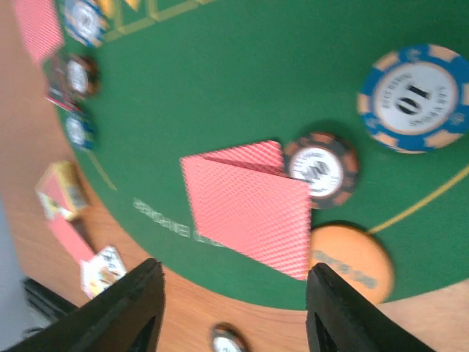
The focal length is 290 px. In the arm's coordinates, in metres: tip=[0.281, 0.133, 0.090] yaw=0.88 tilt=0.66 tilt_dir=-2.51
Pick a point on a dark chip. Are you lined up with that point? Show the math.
Dark chip: pixel (321, 167)
Spot straight below the gripper: (324, 207)
Gap right in the picture: about -0.003 m
Gap up in the picture: about 0.021 m
Picture right, in the arm's axes = (cos(yaw), sin(yaw)) = (cos(0.88), sin(0.88)) = (0.637, 0.771)
Picture up, in the arm's axes = (-sin(yaw), cos(yaw)) = (-0.771, 0.637)
Move = gap right * picture right + gap up * picture up = -0.003 * (0.637, 0.771) + 0.021 * (-0.771, 0.637) = (-0.018, 0.011) m
Goal = tip + move = (0.281, 0.133) + (-0.018, 0.011) = (0.263, 0.144) m
Length of the move = sqrt((-0.018)^2 + 0.011^2) = 0.021 m
Lined up (within 0.02 m)? 0.021 >= 0.02, so no
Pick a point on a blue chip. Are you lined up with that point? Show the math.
Blue chip: pixel (414, 99)
Spot straight below the gripper: (324, 207)
Gap right in the picture: about 0.033 m
Gap up in the picture: about 0.056 m
Picture right, in the arm's axes = (cos(yaw), sin(yaw)) = (cos(0.88), sin(0.88)) = (0.637, 0.771)
Picture up, in the arm's axes = (-sin(yaw), cos(yaw)) = (-0.771, 0.637)
Move = gap right * picture right + gap up * picture up = 0.033 * (0.637, 0.771) + 0.056 * (-0.771, 0.637) = (-0.022, 0.061) m
Goal = tip + move = (0.281, 0.133) + (-0.022, 0.061) = (0.259, 0.194) m
Length of the move = sqrt((-0.022)^2 + 0.061^2) = 0.065 m
Lined up (within 0.02 m)? 0.065 >= 0.02, so no
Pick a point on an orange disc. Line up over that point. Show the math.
Orange disc: pixel (350, 264)
Spot straight below the gripper: (324, 207)
Gap right in the picture: about 0.016 m
Gap up in the picture: about -0.031 m
Picture right, in the arm's axes = (cos(yaw), sin(yaw)) = (cos(0.88), sin(0.88)) = (0.637, 0.771)
Picture up, in the arm's axes = (-sin(yaw), cos(yaw)) = (-0.771, 0.637)
Move = gap right * picture right + gap up * picture up = 0.016 * (0.637, 0.771) + (-0.031) * (-0.771, 0.637) = (0.034, -0.007) m
Goal = tip + move = (0.281, 0.133) + (0.034, -0.007) = (0.315, 0.126) m
Length of the move = sqrt(0.034^2 + (-0.007)^2) = 0.035 m
Lined up to begin with (within 0.02 m)? 0.035 >= 0.02, so no
